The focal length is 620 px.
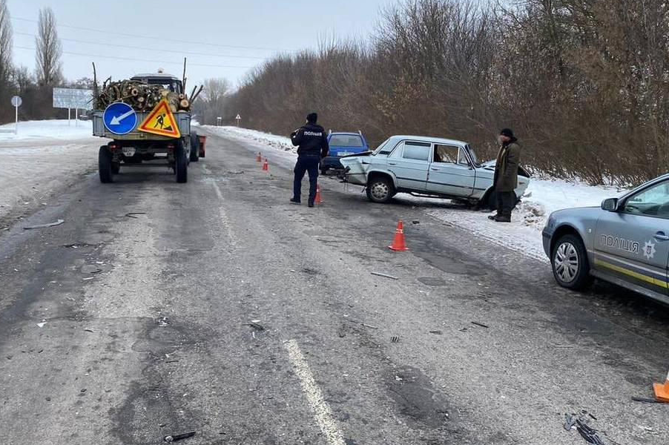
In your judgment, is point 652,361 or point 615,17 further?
point 615,17

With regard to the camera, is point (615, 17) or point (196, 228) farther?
point (615, 17)

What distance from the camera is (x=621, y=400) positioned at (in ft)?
14.4

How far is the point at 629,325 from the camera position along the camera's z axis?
6.13 metres

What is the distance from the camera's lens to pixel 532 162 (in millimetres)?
20739

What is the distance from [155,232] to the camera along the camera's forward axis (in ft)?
31.9

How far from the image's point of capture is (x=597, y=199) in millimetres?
14925

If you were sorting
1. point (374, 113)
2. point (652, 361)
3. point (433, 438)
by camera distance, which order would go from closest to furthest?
point (433, 438), point (652, 361), point (374, 113)

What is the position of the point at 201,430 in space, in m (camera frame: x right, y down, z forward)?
(-0.80, 1.24, 3.65)

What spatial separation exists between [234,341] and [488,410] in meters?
2.12

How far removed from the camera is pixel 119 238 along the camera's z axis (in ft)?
30.0

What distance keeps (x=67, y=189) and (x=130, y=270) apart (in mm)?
8660

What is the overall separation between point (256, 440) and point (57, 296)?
11.8 ft

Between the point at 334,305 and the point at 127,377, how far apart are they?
2445 millimetres

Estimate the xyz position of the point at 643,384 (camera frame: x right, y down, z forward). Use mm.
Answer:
(2293, 1206, 4683)

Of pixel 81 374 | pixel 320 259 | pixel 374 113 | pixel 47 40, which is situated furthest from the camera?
pixel 47 40

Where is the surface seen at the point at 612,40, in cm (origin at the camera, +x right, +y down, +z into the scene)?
(686, -450, 1562)

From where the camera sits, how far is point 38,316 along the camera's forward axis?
556cm

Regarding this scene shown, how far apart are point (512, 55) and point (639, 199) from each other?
1596cm

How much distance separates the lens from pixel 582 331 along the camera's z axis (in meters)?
5.87

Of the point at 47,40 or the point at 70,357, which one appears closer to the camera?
the point at 70,357

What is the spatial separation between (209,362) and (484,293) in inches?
144

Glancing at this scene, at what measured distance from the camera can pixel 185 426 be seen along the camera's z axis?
12.1 feet
